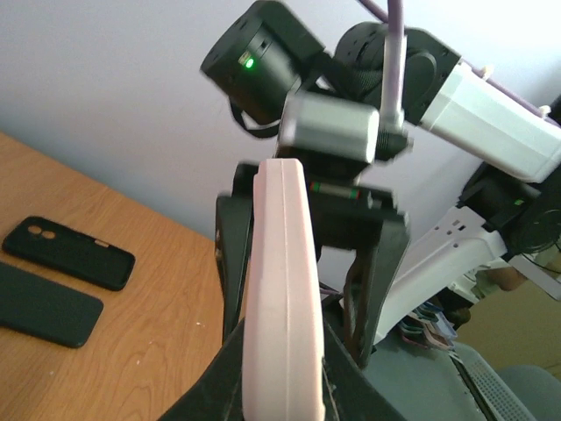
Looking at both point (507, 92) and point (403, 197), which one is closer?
point (507, 92)

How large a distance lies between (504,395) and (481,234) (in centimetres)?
116.8

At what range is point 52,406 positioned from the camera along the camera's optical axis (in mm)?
310

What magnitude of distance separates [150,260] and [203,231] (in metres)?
0.198

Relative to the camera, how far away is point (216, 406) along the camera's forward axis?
2.36 inches

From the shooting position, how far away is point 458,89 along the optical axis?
0.267m

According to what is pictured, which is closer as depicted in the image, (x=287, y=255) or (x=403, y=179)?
(x=287, y=255)

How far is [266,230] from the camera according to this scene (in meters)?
0.075

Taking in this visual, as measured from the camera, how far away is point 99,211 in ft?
1.851

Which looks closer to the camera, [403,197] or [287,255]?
[287,255]

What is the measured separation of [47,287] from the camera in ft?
1.288

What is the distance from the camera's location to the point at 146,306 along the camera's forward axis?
0.463 meters

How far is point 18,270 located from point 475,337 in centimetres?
255.2

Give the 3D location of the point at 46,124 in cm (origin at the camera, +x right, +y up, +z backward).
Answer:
(-42.8, 16.1, -63.0)

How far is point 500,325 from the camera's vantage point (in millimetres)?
2195

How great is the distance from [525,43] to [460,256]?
0.465 metres

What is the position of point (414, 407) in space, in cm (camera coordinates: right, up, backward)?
(24.9, -35.7, -61.9)

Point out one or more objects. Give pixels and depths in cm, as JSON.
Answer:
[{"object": "pink case", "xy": [282, 289], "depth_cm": 6.1}]
